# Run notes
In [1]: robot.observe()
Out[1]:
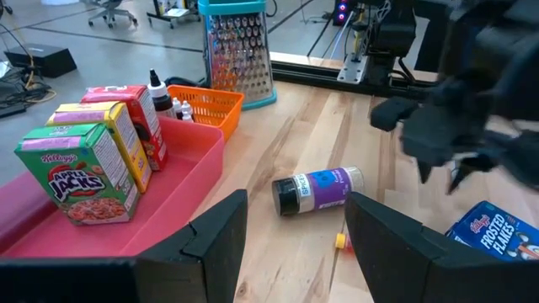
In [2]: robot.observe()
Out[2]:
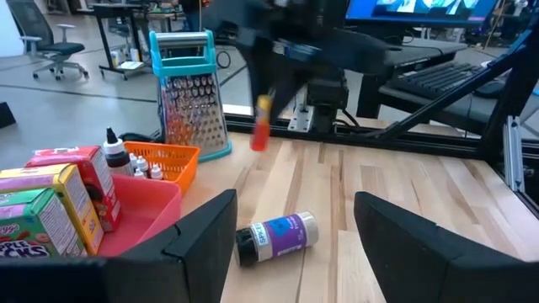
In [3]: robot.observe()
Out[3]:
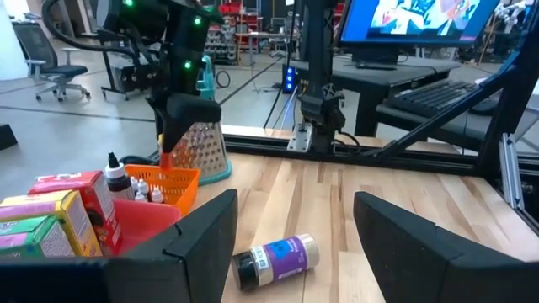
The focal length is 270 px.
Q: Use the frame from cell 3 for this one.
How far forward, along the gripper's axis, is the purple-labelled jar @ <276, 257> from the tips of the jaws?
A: Approx. 18.1 centimeters
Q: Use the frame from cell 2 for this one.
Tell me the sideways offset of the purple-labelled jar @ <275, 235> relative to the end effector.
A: Left: 0.6 centimeters
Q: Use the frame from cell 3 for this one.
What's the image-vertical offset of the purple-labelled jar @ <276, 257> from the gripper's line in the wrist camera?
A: Down: 18.5 centimeters
